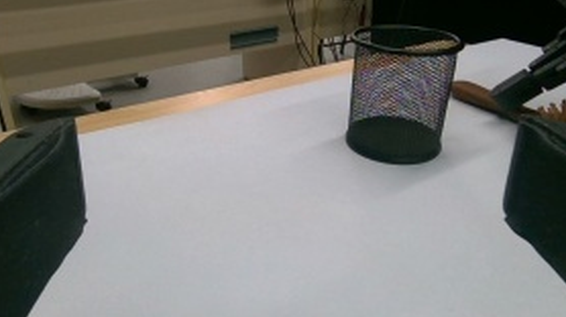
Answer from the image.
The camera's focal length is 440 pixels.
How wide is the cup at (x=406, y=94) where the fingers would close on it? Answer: 7 cm.
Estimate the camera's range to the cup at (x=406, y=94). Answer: 34 cm.
